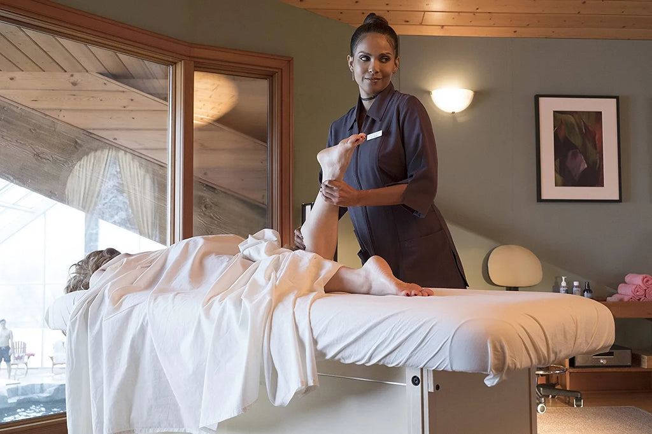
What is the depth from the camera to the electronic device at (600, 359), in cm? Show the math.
Edge pixels: (569, 359), (632, 359)
Physical size across the view ≈ 38.3 cm
Apparent size = 632 − 569 = 63 px
Focal length ≈ 650 px
Distance = focal length × physical size ÷ apparent size = 650 × 38.3 ÷ 63 = 395.2 cm
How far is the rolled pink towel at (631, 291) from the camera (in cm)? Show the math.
Edge pixels: (617, 287), (645, 293)
Physical size across the view ≈ 17.5 cm
Apparent size = √((645 − 617)² + (293 − 287)²) = 29 px
Distance = focal length × physical size ÷ apparent size = 650 × 17.5 ÷ 29 = 392.2 cm
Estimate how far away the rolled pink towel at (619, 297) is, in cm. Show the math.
Edge pixels: (606, 298), (632, 297)
Physical size across the view ≈ 16.0 cm
Apparent size = √((632 − 606)² + (298 − 297)²) = 26 px
Distance = focal length × physical size ÷ apparent size = 650 × 16.0 ÷ 26 = 400.0 cm
